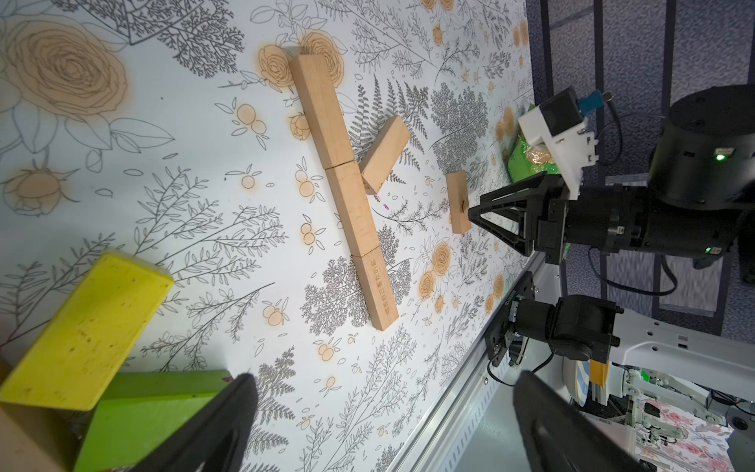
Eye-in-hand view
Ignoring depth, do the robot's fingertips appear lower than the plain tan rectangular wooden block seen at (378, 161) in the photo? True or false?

True.

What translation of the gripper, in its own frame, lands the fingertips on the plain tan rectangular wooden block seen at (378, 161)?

Left by 0.2 cm, up by 3.5 cm and forward by 18.1 cm.

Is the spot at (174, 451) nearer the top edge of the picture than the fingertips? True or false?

False.

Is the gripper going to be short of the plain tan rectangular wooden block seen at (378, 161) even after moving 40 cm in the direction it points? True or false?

False.

